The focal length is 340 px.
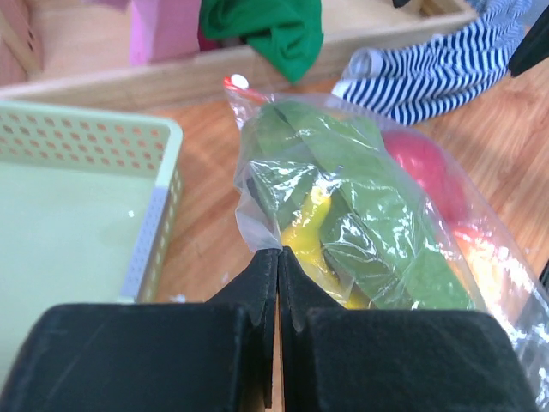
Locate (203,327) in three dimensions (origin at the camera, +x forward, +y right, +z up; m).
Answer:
(0.033, -0.008, -0.012)

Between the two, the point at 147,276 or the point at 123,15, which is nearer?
the point at 147,276

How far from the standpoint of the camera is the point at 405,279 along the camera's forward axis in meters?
0.17

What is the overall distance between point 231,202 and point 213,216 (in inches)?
0.89

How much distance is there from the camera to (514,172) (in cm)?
36.7

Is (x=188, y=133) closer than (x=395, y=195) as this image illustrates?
No

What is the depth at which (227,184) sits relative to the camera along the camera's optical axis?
1.119 ft

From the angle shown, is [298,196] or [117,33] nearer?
[298,196]

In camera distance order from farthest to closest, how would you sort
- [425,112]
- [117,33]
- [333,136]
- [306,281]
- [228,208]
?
[117,33] → [425,112] → [228,208] → [333,136] → [306,281]

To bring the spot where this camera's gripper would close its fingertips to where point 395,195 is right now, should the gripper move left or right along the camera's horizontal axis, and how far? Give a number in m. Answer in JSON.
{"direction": "right", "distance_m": 0.063}

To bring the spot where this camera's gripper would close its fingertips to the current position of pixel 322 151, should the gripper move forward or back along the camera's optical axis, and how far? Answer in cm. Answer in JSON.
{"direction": "forward", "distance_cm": 3.2}

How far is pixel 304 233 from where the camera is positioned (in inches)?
6.39

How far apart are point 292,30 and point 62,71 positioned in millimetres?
282

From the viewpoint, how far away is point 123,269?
292 millimetres

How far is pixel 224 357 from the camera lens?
0.03 m

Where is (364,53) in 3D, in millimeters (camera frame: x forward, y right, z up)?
(367, 93, 171)

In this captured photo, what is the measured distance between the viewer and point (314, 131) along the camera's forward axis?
192 mm

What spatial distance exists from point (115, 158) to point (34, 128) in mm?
68

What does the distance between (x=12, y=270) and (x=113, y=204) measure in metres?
0.10

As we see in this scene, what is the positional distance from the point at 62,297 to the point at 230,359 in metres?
0.31

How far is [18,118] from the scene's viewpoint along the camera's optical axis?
28.1cm

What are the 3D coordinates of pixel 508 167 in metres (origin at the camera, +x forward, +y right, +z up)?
(0.370, 0.255, 0.046)

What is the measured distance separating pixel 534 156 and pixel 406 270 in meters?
0.32

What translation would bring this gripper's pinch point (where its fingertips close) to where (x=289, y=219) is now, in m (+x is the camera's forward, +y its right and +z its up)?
(0.011, 0.005, 0.014)

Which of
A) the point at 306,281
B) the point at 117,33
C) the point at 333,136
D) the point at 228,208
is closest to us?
the point at 306,281

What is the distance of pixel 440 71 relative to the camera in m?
0.40

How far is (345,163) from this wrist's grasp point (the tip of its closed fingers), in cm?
6.3
